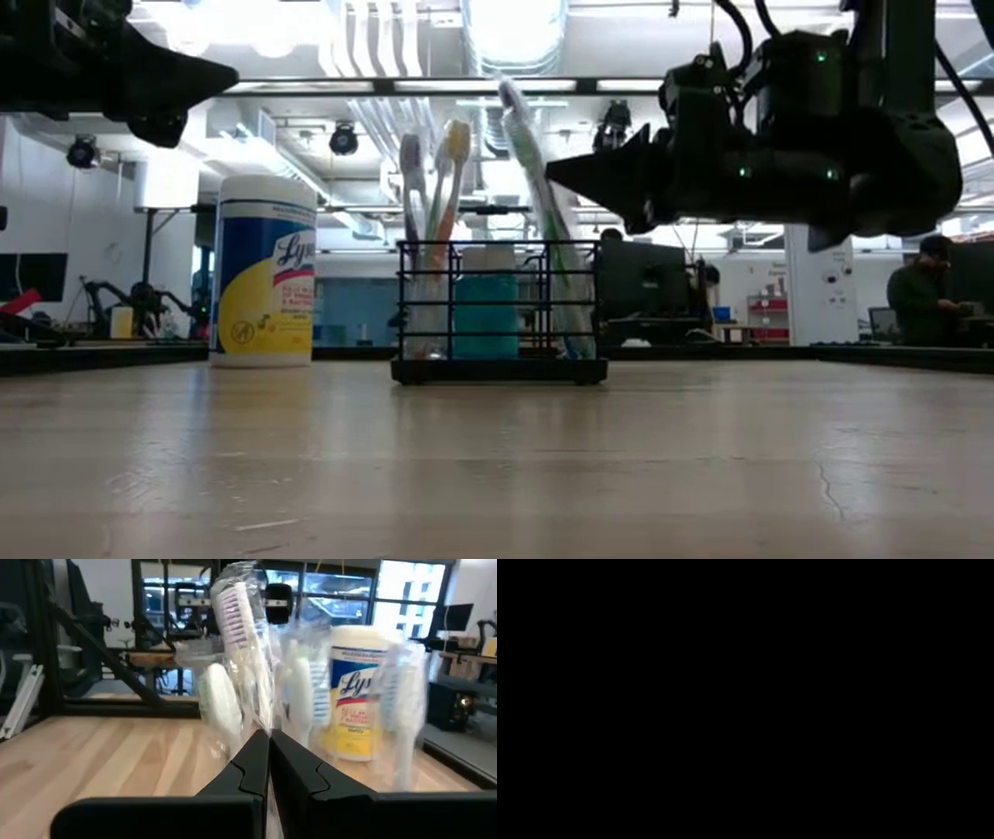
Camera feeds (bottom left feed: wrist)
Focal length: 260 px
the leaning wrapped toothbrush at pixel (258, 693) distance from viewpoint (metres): 0.11
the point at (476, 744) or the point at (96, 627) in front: point at (96, 627)
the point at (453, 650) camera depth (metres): 3.32
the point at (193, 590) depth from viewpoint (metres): 0.41
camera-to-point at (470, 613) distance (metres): 3.26
